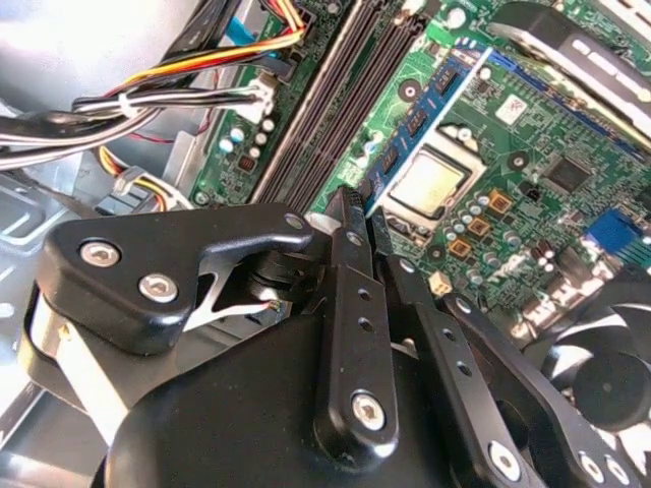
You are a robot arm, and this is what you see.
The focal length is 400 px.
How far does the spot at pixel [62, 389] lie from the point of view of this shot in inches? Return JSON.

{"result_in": 3.2}

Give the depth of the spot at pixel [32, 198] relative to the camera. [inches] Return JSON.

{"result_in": 10.0}

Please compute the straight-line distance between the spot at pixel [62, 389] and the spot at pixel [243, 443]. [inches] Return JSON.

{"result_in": 1.9}

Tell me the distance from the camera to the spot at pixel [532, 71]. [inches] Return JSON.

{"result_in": 6.6}

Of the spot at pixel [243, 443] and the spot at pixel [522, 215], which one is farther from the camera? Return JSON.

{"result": "spot at pixel [522, 215]"}

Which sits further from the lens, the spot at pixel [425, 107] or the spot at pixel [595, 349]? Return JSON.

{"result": "spot at pixel [595, 349]"}

